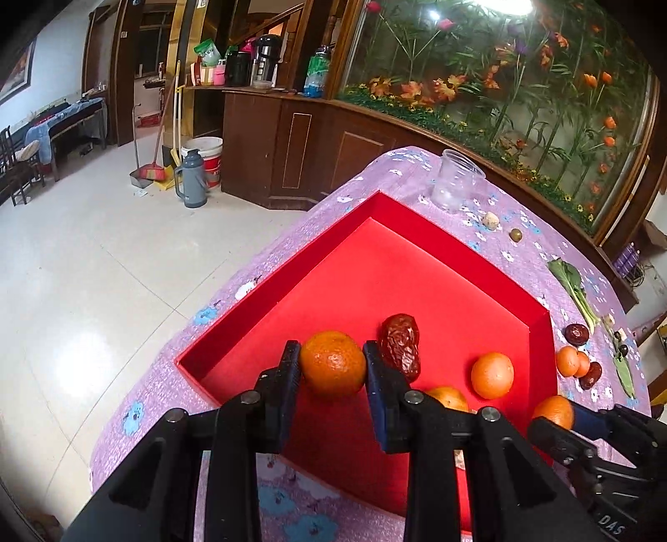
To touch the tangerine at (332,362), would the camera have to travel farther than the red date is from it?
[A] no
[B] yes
A
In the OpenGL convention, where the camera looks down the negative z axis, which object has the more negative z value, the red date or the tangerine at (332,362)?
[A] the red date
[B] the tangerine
A
